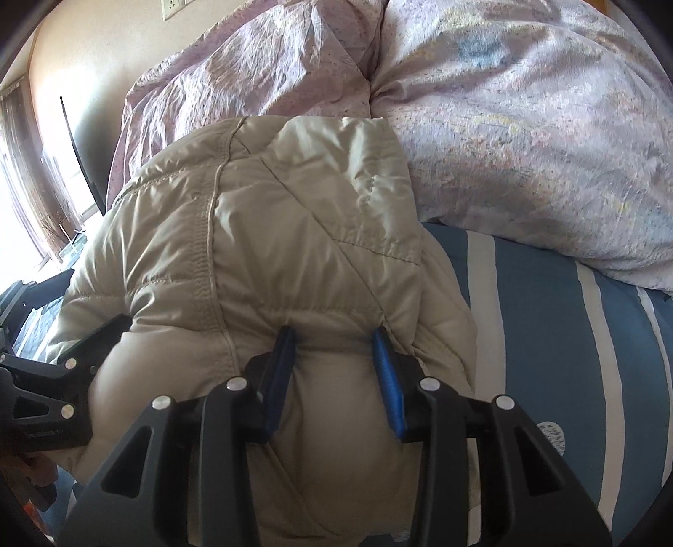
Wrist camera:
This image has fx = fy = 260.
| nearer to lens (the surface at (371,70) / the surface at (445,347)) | The surface at (445,347) |
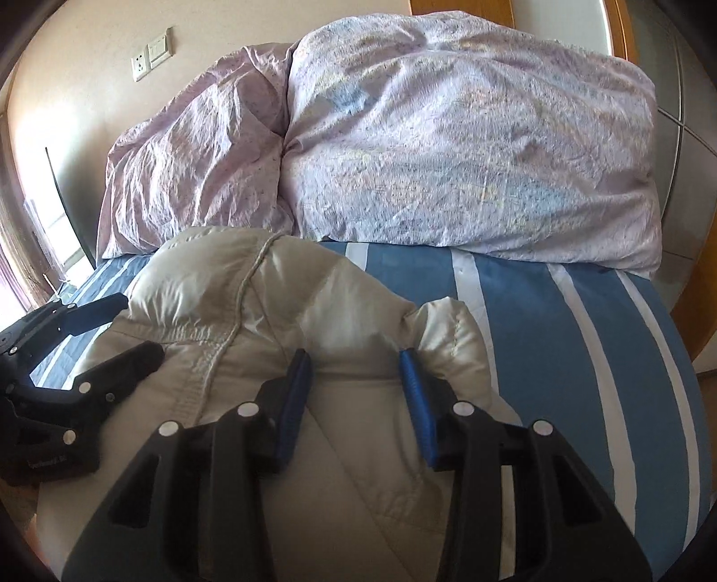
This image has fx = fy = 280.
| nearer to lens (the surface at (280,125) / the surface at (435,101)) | The surface at (435,101) |
